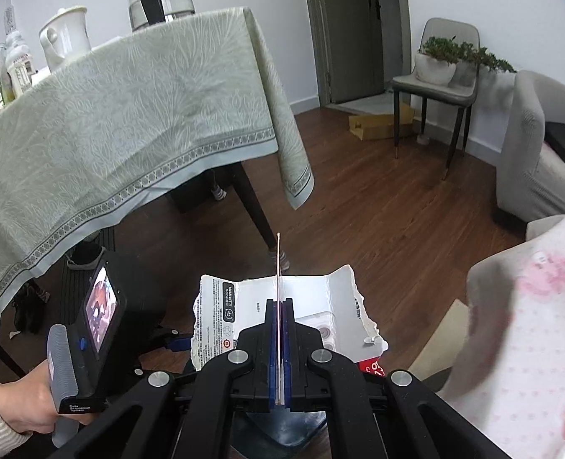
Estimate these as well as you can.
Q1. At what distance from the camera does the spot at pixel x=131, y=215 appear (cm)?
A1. 122.2 cm

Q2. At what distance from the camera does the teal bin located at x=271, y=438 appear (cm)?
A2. 43.5 cm

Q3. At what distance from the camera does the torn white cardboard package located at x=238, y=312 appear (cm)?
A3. 13.7 cm

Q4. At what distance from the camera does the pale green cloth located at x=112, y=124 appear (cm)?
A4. 30.1 cm

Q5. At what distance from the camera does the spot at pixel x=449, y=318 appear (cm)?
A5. 59.0 cm

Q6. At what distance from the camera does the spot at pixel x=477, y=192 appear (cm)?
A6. 97.1 cm

